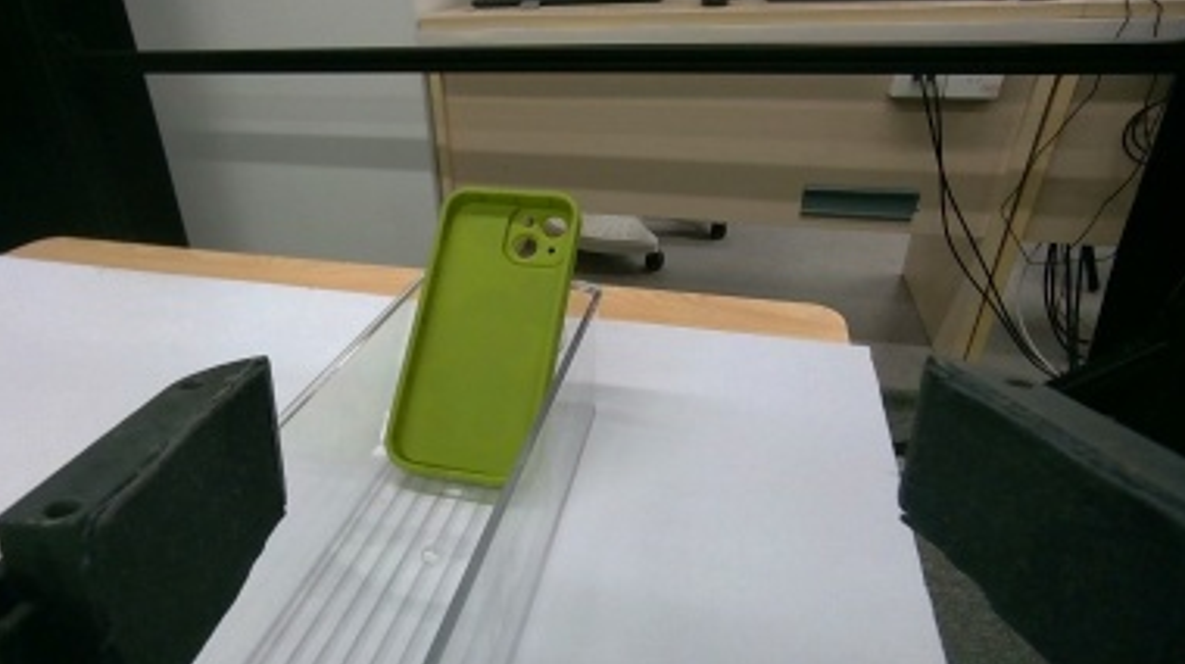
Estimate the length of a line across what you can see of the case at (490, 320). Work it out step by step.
Physical span ≈ 15.3 cm
Endpoints: (451, 477), (523, 190)
Span in the image = sqrt((523 - 451)^2 + (477 - 190)^2) = 296 px
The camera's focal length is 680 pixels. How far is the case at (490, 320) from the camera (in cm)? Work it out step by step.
Distance = focal length * physical span / span in the image = 680 * 15.3 / 296 = 35.1 cm
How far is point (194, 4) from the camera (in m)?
1.512
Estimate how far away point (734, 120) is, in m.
1.349
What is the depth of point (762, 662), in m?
0.238
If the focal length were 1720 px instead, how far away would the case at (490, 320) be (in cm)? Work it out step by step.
Distance = focal length * physical span / span in the image = 1720 * 15.3 / 296 = 88.9 cm
